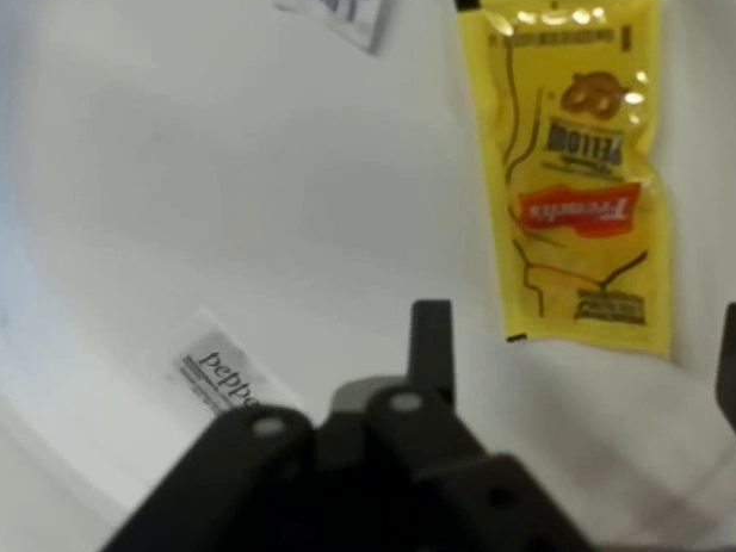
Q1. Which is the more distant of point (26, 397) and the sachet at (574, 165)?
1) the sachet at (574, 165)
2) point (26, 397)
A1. 2) point (26, 397)

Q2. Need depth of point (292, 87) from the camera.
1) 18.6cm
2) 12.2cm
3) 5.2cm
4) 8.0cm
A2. 1) 18.6cm

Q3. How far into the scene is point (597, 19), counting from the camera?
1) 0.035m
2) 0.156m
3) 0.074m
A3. 2) 0.156m

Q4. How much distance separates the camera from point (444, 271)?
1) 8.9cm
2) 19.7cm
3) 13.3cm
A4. 2) 19.7cm

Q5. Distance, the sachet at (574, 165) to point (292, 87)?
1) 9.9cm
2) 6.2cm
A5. 2) 6.2cm

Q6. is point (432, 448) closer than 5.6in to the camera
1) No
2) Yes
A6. 2) Yes

